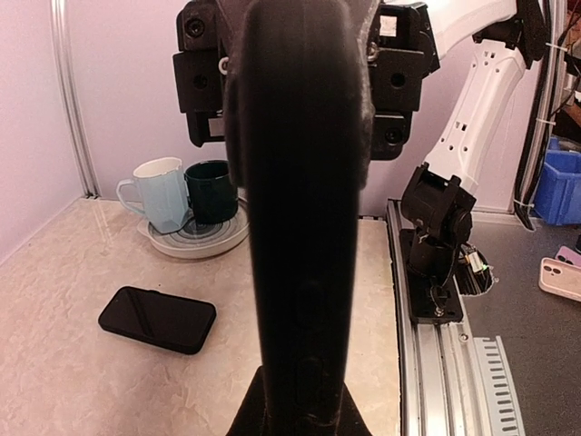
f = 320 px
(1) which direction should the gripper slide sideways so it gets farther from the pale blue mug at (158, 179)?
Solution: Right
(2) With the gripper held still, toward which side of the image should the black phone be moved to come in line with it?
Solution: Right
(3) Would the fingers be to the right of the dark green mug at (212, 193) in this picture?
Solution: Yes
(4) To open up space between the gripper and the plate at (198, 241), which way should the gripper move sideways?
Solution: Right
